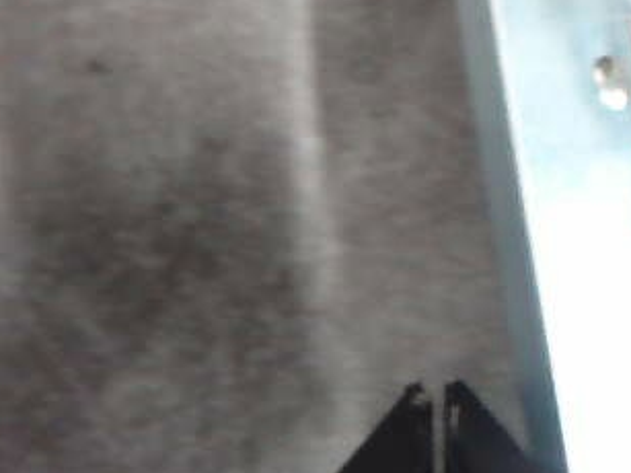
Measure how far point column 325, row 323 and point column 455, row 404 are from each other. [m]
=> Somewhere around 0.033 m.
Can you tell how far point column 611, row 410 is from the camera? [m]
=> Maybe 0.103 m.
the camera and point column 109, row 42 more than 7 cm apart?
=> Yes
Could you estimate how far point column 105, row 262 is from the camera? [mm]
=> About 120 mm.
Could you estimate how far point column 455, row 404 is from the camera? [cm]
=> The camera is 10.8 cm from point column 455, row 404.
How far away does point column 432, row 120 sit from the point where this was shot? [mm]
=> Approximately 148 mm.
